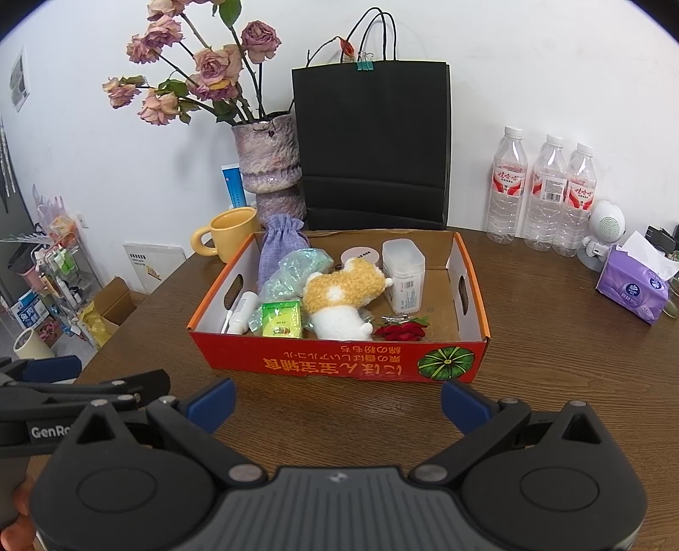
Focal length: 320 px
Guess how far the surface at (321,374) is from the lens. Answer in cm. roughly 35.0 centimeters
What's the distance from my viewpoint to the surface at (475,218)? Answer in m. roughly 0.587 meters
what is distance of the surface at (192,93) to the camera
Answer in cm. roughly 44.7 centimeters
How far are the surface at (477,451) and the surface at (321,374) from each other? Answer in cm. roughly 29.7 centimeters
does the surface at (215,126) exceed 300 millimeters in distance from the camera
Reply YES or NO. YES
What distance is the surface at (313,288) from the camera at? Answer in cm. roughly 36.6 centimeters
